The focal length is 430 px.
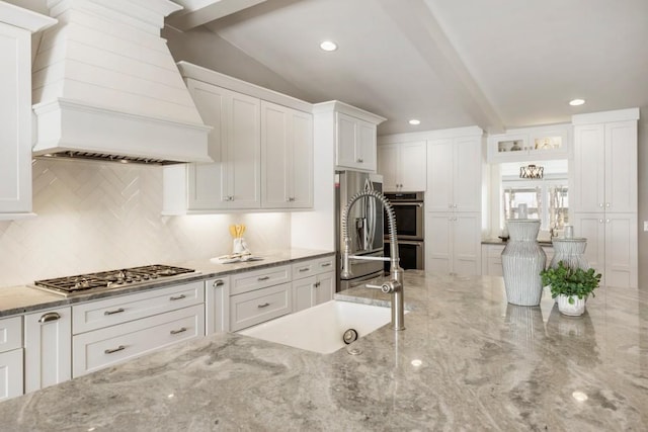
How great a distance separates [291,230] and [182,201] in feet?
5.13

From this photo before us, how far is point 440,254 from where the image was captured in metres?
5.59

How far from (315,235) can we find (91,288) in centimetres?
235

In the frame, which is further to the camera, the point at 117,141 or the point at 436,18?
the point at 436,18

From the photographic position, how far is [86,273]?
2.76m

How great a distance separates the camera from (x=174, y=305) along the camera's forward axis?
8.65ft

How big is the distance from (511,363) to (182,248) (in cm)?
278

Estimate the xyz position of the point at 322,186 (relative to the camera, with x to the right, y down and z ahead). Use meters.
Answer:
(-0.02, -0.29, 4.25)

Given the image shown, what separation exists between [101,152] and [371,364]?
1.96 meters

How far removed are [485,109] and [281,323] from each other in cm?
378

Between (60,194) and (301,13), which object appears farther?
(301,13)

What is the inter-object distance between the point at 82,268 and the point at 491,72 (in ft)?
11.8

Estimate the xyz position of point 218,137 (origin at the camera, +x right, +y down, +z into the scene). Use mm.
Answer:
(-815, -609, 3301)

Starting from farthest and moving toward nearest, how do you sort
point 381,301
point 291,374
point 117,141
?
point 117,141, point 381,301, point 291,374

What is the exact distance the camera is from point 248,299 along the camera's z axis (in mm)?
3178

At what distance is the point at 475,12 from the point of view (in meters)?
2.95

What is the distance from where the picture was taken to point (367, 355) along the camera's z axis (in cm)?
122

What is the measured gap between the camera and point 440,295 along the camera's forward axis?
2.00 m

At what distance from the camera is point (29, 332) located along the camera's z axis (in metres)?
1.99

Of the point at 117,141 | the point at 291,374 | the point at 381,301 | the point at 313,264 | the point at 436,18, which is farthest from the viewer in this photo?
the point at 313,264

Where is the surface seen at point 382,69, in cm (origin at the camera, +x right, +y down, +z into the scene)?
(54, -136, 397)

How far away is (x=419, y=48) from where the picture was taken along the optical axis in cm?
321

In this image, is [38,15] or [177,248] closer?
[38,15]
